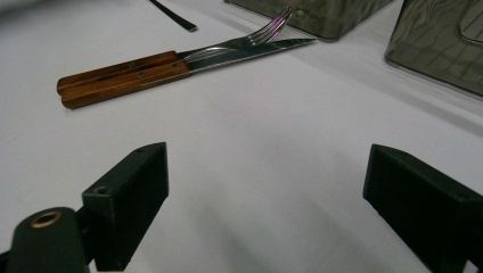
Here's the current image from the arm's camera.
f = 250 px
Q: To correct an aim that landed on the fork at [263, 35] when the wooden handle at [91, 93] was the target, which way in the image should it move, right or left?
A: left
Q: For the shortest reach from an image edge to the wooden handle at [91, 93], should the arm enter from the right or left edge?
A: left
